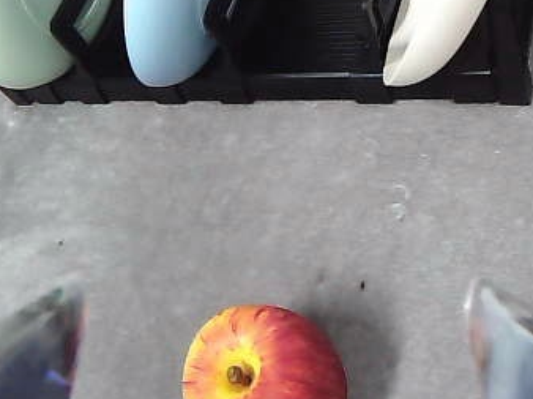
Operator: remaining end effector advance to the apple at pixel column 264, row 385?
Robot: 0.126 m
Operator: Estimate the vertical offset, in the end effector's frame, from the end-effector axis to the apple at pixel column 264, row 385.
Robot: down by 0.120 m
